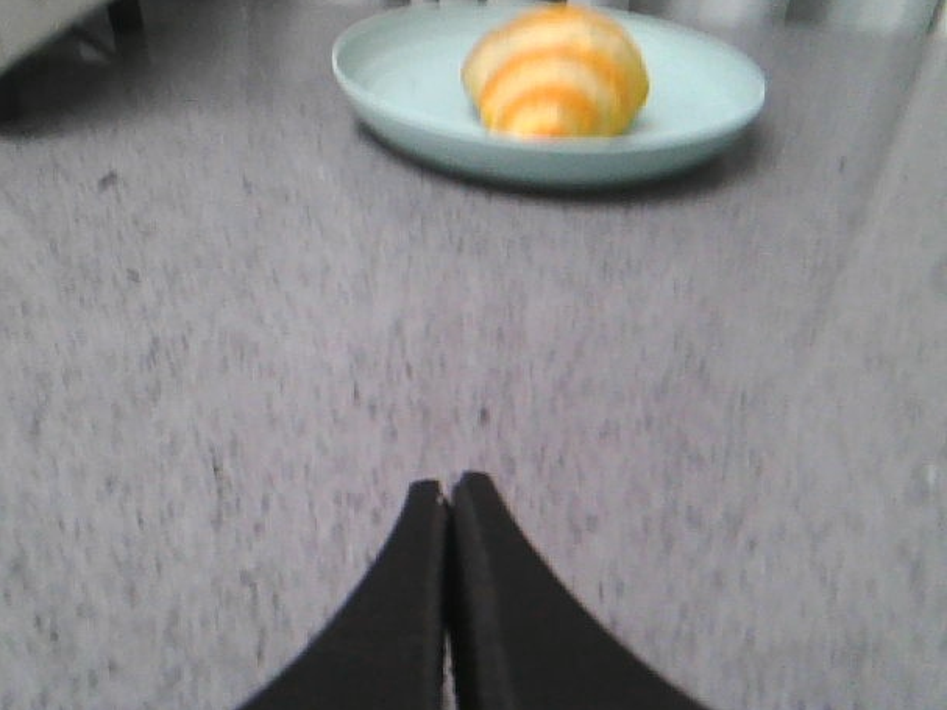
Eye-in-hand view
Determine whether the gripper is lined up with the bread @ (x=557, y=74) to a tolerance of 0.03 meters. Write 1 for yes and 0 for no.
0
Left or right of the claw is the teal plate @ (x=397, y=61)?
Left.
How far is the white appliance @ (x=5, y=11) laterally from where the fingertips are?
0.180 meters left.
